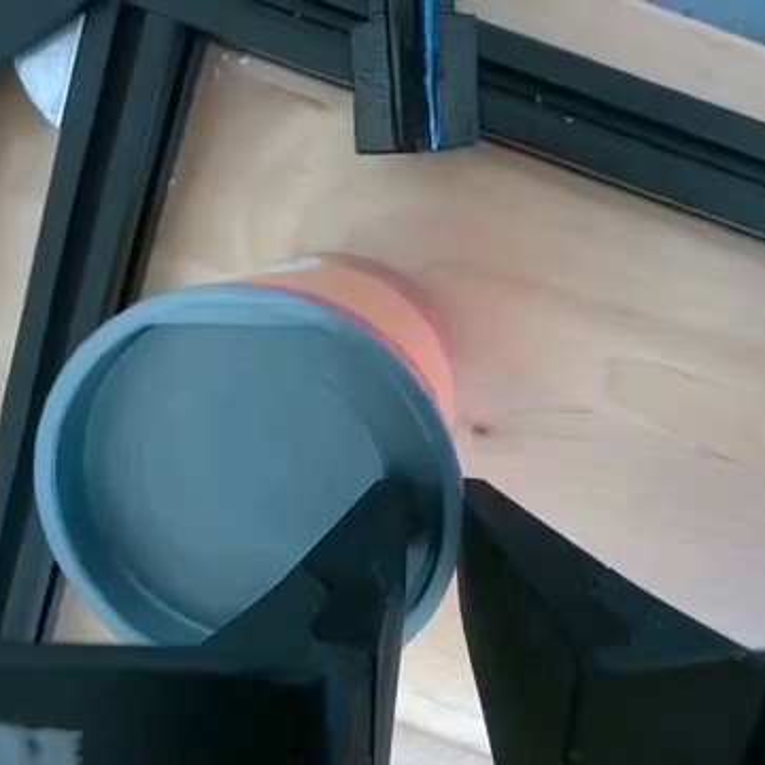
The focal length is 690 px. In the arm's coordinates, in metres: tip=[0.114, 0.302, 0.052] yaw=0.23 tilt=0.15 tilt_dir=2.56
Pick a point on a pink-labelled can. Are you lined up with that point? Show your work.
Pink-labelled can: pixel (253, 396)
Going straight down, the gripper lands at: (429, 413)
Gap right in the picture ≈ -0.028 m
Gap up in the picture ≈ 0.018 m
Picture right, in the arm's axes = (cos(yaw), sin(yaw)) = (cos(0.23), sin(0.23)) = (0.974, 0.228)
Picture up, in the arm's axes = (-sin(yaw), cos(yaw)) = (-0.228, 0.974)
Move = gap right × picture right + gap up × picture up = -0.028 × (0.974, 0.228) + 0.018 × (-0.228, 0.974) = (-0.031, 0.011) m
New position = tip + move = (0.114, 0.302) + (-0.031, 0.011) = (0.083, 0.313) m
Distance to move = √((-0.031)² + 0.011²) = 0.033 m
Lined up (within 0.02 m)? 0.033 ≥ 0.02, so no
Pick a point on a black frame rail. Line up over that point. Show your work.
Black frame rail: pixel (625, 130)
Going straight down, the gripper lands at: (429, 413)
Gap right in the picture ≈ 0.037 m
Gap up in the picture ≈ 0.061 m
Picture right, in the arm's axes = (cos(yaw), sin(yaw)) = (cos(0.23), sin(0.23)) = (0.974, 0.228)
Picture up, in the arm's axes = (-sin(yaw), cos(yaw)) = (-0.228, 0.974)
Move = gap right × picture right + gap up × picture up = 0.037 × (0.974, 0.228) + 0.061 × (-0.228, 0.974) = (0.022, 0.068) m
New position = tip + move = (0.114, 0.302) + (0.022, 0.068) = (0.136, 0.370) m
Distance to move = √(0.022² + 0.068²) = 0.071 m
Lined up before the move (within 0.02 m)? 0.071 ≥ 0.02, so no
